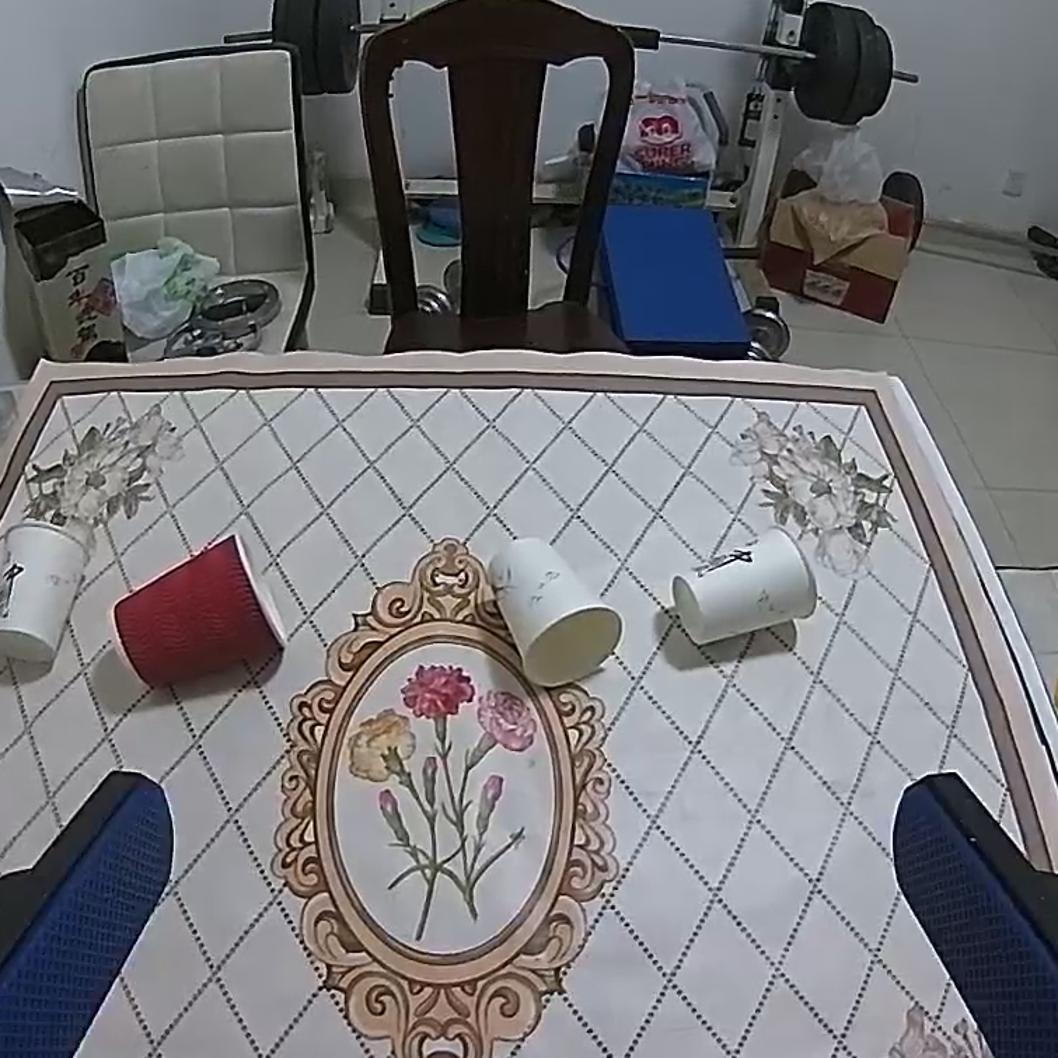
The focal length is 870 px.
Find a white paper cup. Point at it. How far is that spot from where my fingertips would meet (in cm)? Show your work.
Where the fingertips would meet: pixel (541, 771), depth ≈ 12.9 cm
White paper cup: pixel (566, 632), depth ≈ 55.9 cm
Forward = object depth - fingertip depth = 55.9 - 12.9 = 43.0 cm
Right of the fingertips ≈ 2.0 cm
Down from the fingertips ≈ 2.8 cm
Total distance = √(forward² + right² + down²) = √(43.0² + 2.0² + 2.8²) = 43.1 cm
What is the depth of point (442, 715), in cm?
57.3
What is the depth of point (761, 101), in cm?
206.0
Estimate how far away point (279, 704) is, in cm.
57.0
